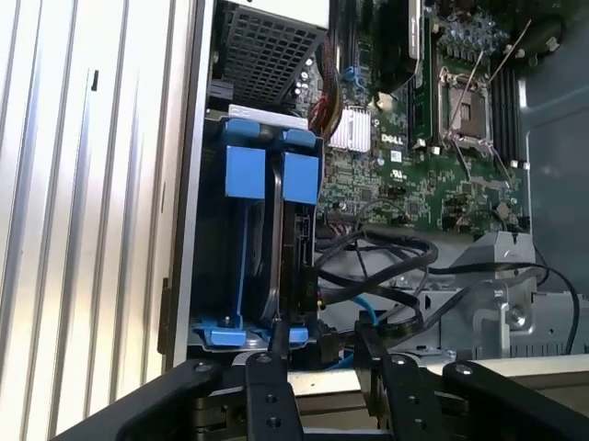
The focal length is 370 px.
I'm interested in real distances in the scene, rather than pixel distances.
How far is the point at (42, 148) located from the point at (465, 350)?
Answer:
36.2 cm
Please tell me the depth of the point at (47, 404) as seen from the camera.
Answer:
27.8 cm
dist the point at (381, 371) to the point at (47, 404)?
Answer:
29.2 cm
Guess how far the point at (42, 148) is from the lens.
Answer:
29.9 cm
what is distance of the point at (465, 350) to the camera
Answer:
24.7 cm
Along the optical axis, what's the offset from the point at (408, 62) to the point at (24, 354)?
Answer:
-4.3 cm
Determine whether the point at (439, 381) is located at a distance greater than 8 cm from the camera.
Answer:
yes
